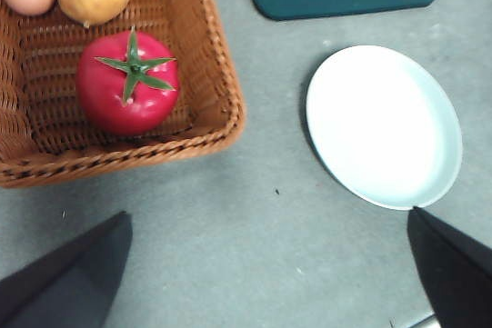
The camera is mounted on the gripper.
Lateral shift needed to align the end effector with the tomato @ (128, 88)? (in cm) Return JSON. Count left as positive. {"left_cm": 10.4}
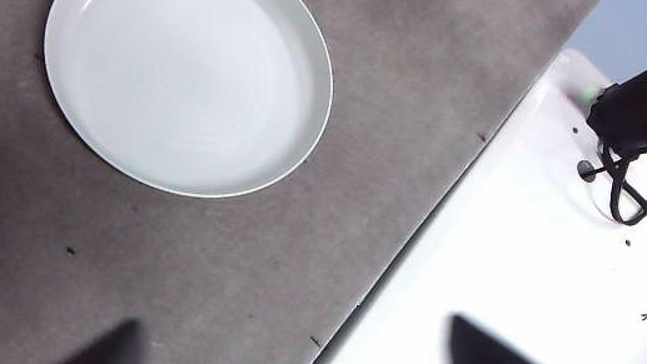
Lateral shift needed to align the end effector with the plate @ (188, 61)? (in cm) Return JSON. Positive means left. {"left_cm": 7.3}
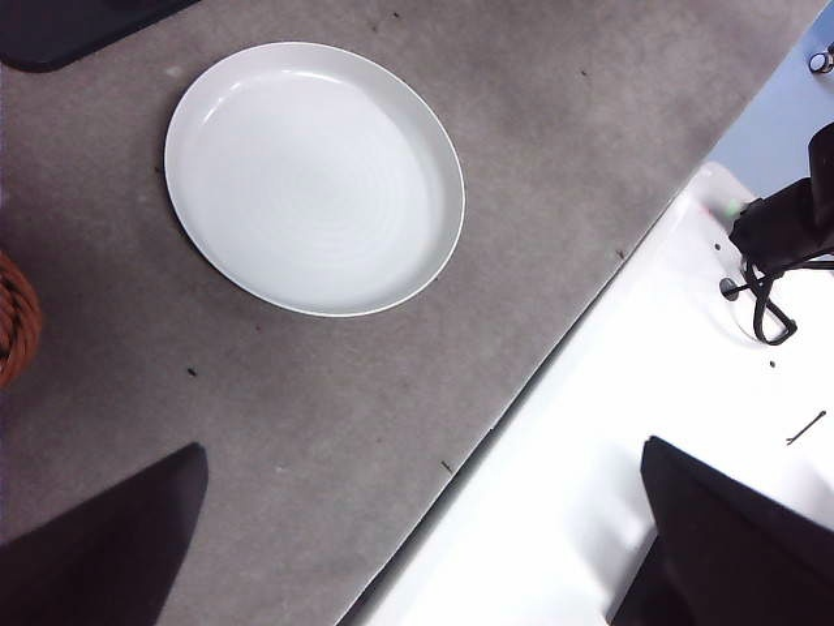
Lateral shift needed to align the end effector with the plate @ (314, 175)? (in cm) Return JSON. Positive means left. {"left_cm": 7.3}
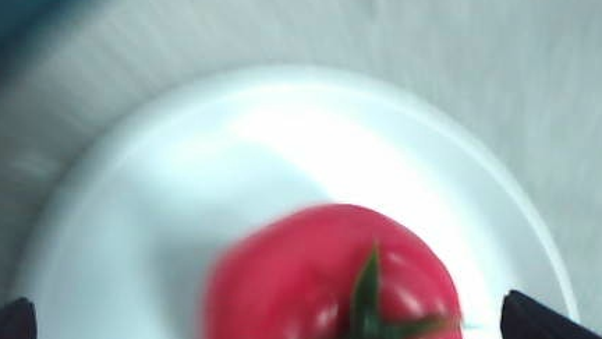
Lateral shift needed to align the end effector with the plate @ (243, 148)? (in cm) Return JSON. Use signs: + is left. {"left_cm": 1.2}
